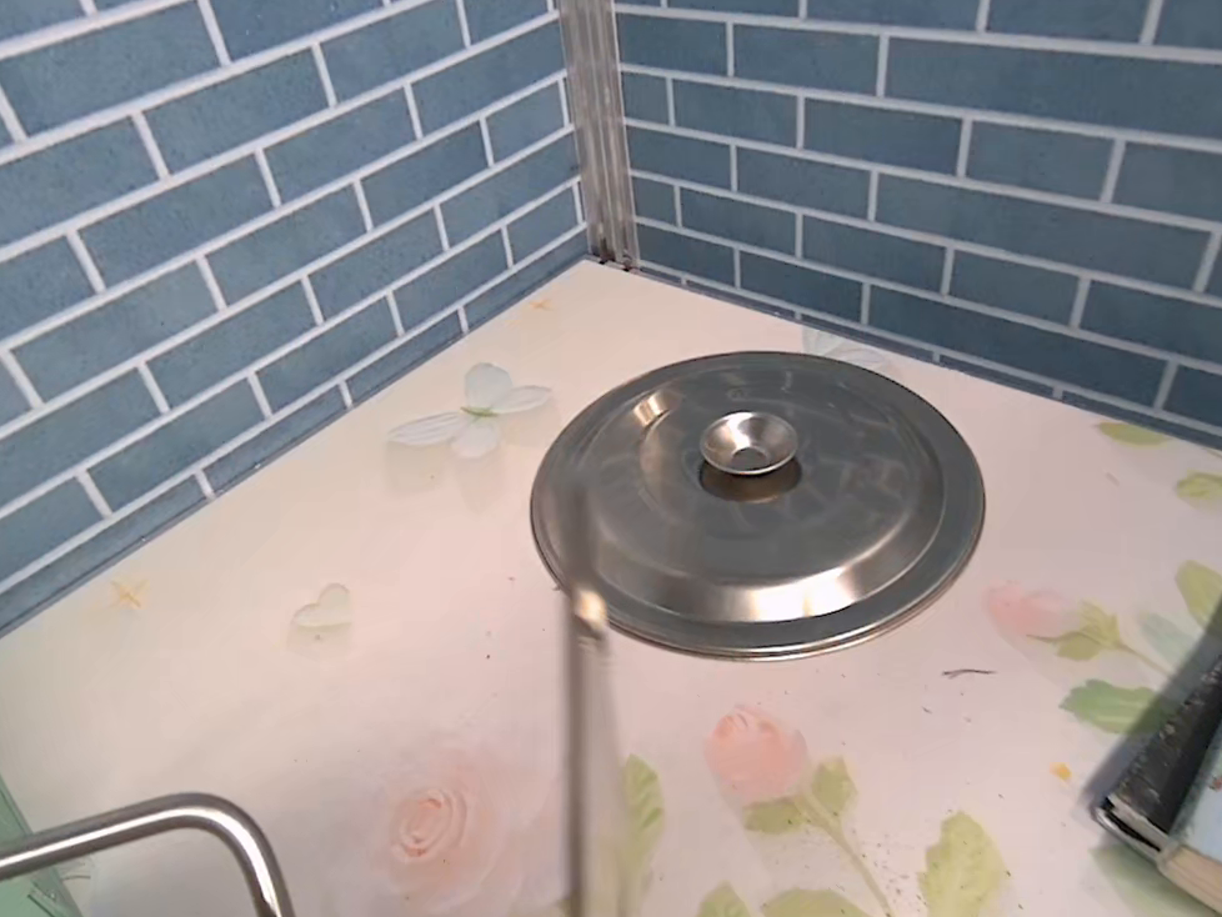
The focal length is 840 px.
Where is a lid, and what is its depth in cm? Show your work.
Location: (785, 487)
Opposite edges: (532, 504), (982, 504)
Span in the image = 982 − 532 = 450 px
True span ≈ 25.6 cm
Distance from the camera = focal length × true span ÷ span in the image = 840 × 25.6 ÷ 450 = 47.8 cm
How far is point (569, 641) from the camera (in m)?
0.439
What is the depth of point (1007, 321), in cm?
58.4
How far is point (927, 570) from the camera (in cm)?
43.2
